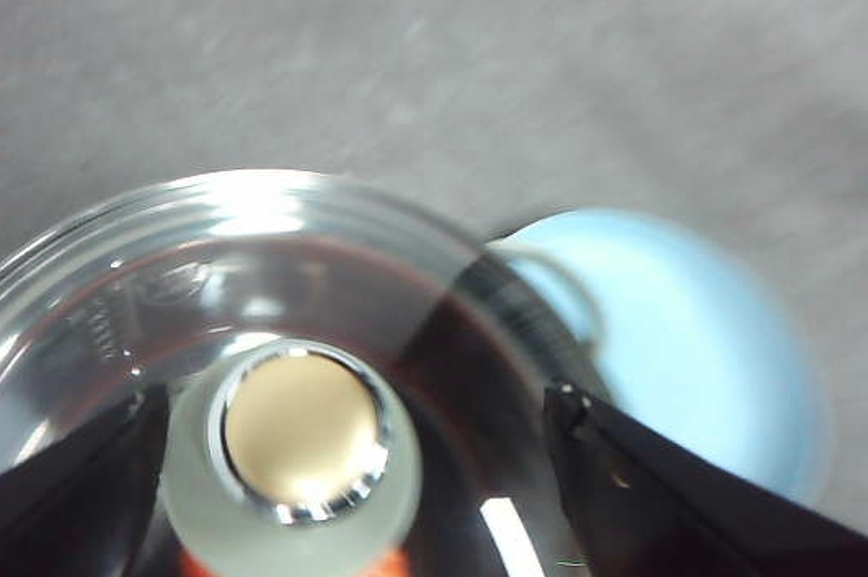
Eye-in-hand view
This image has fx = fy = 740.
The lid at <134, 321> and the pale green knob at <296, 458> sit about 11 cm from each other.
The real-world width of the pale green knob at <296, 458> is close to 4 cm.
